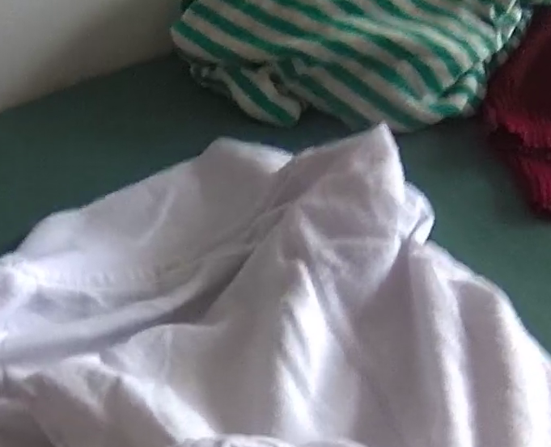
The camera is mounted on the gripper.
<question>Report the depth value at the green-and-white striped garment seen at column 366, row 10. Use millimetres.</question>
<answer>398</answer>
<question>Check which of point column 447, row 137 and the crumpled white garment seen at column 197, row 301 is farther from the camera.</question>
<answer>point column 447, row 137</answer>
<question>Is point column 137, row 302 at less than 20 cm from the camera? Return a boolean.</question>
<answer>False</answer>
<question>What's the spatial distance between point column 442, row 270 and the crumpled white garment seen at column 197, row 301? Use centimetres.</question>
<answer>11.7</answer>
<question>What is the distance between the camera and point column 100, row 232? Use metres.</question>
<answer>0.329</answer>
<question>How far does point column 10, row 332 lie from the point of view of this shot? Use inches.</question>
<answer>9.6</answer>
